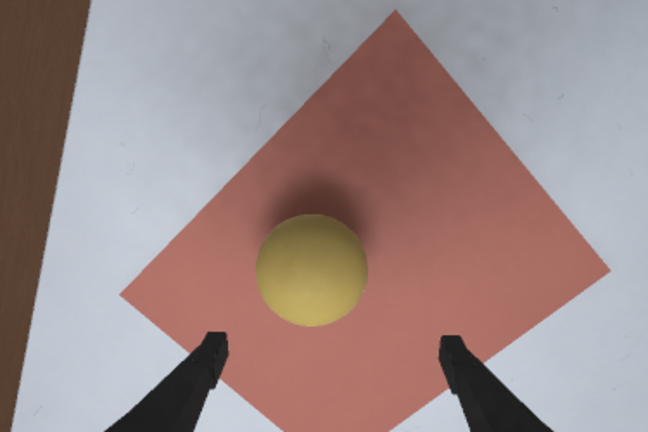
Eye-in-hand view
> How much should the claw move across and up or down to aim at the ball in centimetres? Answer in JSON. Use signs: + is right and up.
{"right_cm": -1.1, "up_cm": 0.5}
> How much should the claw move across and up or down to aim at the point at (142, 21) in centimetres? Answer in JSON. Positive means right and up.
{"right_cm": -11.2, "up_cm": 13.2}
> In the approach direction, what's the distance between the fingertips and the ball in centimetres? Answer in JSON.
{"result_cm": 6.1}
> How far is the point at (142, 21) beyond where the jaws currently end, along the gripper axis in centimetres? Answer in JSON.
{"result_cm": 12.9}
